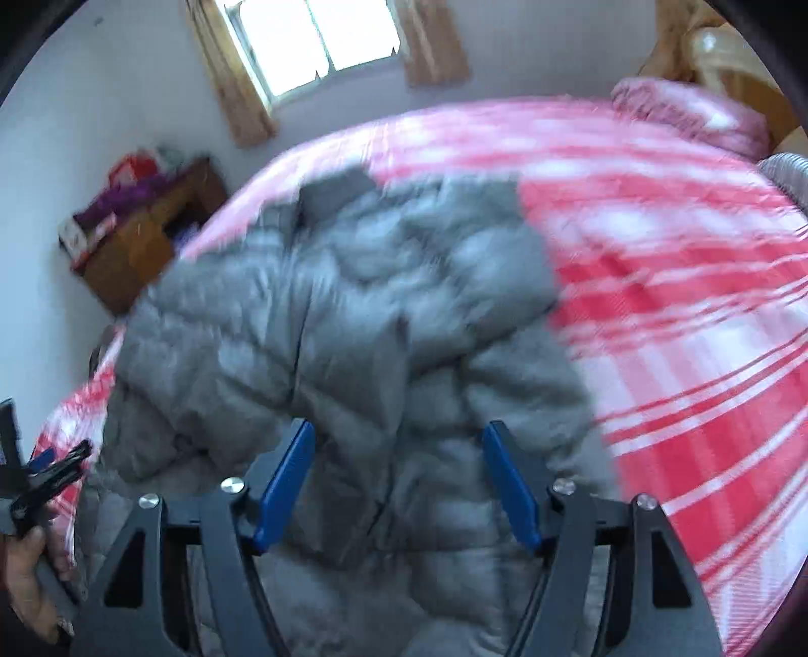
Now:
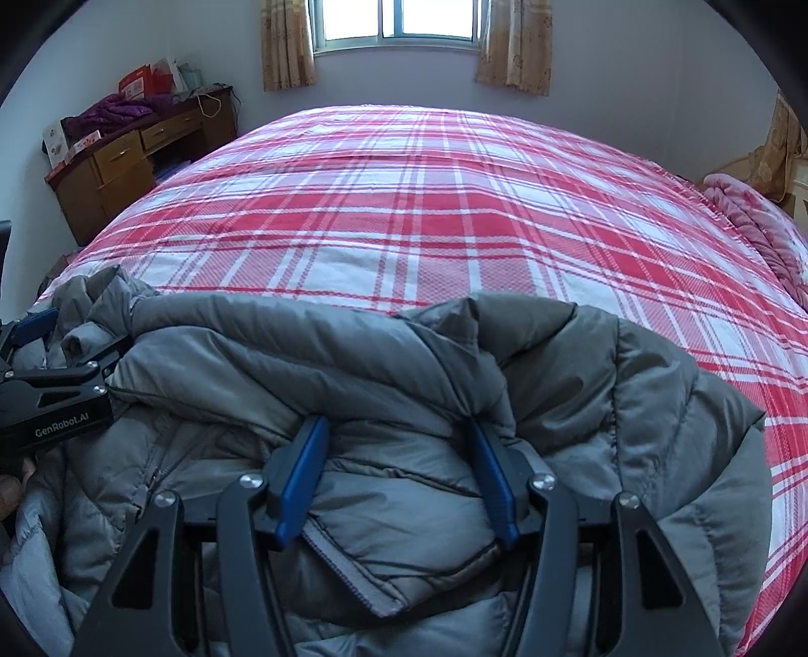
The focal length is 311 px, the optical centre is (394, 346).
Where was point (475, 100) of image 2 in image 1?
[413, 102]
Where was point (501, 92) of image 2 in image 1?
[433, 88]
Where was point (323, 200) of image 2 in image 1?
hidden
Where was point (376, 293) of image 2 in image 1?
hidden
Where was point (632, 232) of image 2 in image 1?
[497, 149]
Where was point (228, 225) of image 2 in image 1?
hidden
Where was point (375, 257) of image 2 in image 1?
hidden
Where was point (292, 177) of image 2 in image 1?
hidden
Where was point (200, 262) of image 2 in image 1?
hidden
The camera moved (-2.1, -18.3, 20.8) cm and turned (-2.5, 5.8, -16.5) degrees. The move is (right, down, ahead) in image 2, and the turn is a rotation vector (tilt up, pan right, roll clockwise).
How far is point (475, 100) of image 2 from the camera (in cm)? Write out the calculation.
Match in image 1: (413, 102)
Lens distortion: too large to triangulate
Depth by eye: about 124.8 cm
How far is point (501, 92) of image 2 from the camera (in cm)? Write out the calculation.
Match in image 1: (433, 88)
Lens distortion: too large to triangulate
Depth by eye: about 117.1 cm
